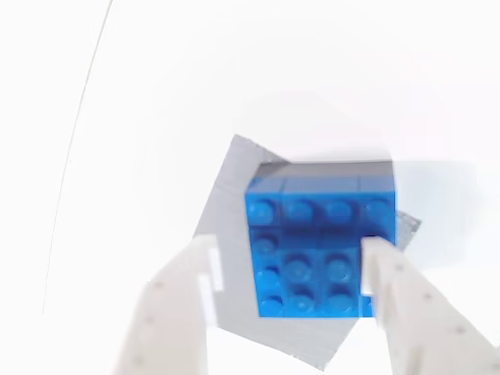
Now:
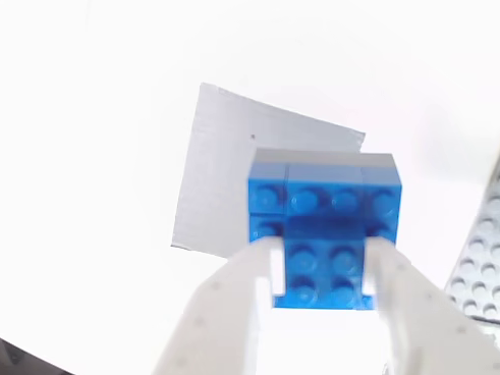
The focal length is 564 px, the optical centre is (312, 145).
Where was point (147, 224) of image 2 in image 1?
[141, 280]
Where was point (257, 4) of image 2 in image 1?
[324, 51]
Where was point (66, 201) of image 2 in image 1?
[47, 235]
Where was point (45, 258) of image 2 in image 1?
[15, 288]
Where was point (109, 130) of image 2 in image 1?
[109, 168]
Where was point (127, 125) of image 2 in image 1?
[133, 167]
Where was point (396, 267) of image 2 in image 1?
on the gripper
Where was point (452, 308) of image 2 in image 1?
on the gripper
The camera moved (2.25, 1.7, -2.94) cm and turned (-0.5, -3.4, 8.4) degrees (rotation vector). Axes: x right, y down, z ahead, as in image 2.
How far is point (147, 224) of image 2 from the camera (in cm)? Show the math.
Match in image 1: (141, 280)
Lens distortion: too large to triangulate
Depth ≈ 18.6 cm
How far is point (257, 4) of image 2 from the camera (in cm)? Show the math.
Match in image 1: (324, 51)
Lens distortion: too large to triangulate
Depth ≈ 15.4 cm
